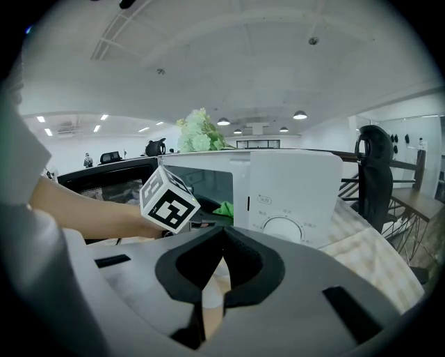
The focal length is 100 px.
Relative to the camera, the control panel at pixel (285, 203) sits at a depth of 0.3 feet.
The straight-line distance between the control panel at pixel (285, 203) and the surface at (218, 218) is 0.5 feet.
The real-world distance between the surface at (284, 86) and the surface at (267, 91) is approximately 2.1 feet.
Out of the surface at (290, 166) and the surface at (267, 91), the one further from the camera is the surface at (267, 91).
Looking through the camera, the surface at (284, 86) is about 9.1 feet away.
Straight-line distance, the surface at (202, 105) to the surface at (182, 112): 2.9 feet.
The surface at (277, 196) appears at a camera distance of 0.3 feet.
